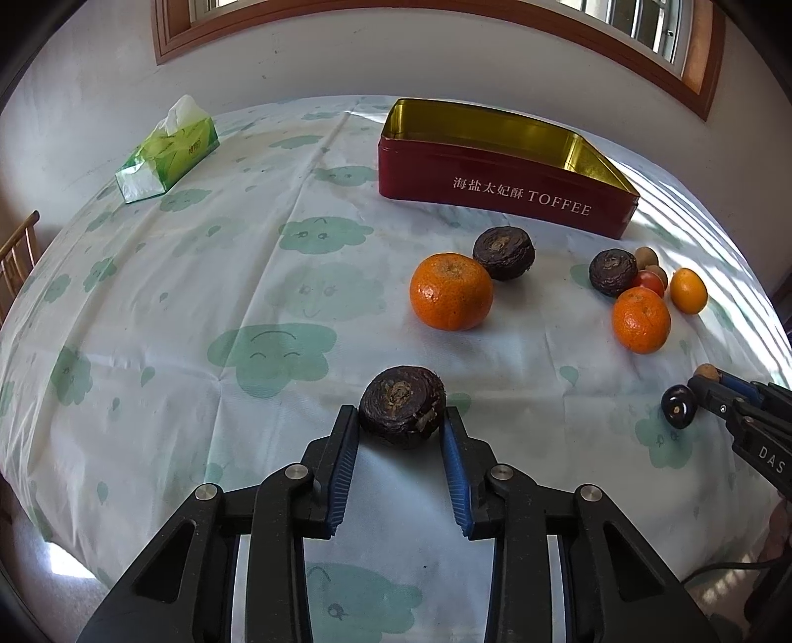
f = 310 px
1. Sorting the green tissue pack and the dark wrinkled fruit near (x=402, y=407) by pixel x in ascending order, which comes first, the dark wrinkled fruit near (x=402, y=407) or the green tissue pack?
the green tissue pack
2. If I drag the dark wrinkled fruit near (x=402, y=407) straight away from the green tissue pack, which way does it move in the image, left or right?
right
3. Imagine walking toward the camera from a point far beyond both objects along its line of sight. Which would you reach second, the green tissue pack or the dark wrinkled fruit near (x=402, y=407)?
the dark wrinkled fruit
